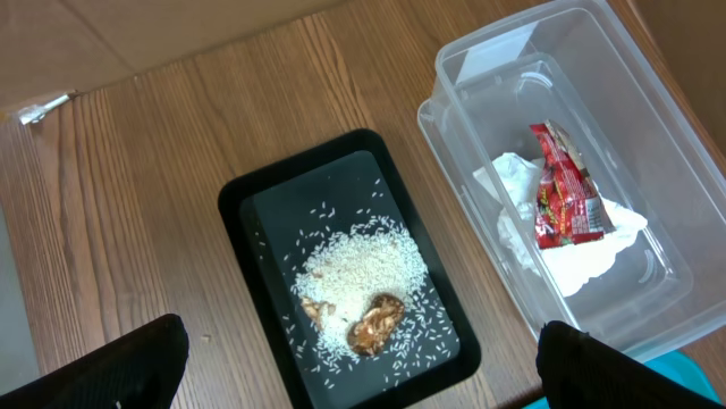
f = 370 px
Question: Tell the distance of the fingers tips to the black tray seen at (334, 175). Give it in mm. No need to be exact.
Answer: 336 mm

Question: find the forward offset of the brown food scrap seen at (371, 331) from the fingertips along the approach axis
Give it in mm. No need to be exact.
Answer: 214 mm

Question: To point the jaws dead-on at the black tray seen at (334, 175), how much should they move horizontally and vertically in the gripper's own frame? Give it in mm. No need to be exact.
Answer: Left 35 mm, then down 82 mm

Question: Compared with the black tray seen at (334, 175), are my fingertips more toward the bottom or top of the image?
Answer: Bottom

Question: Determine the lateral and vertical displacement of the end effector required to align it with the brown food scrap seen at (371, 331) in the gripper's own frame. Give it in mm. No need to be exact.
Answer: Right 7 mm, then down 211 mm

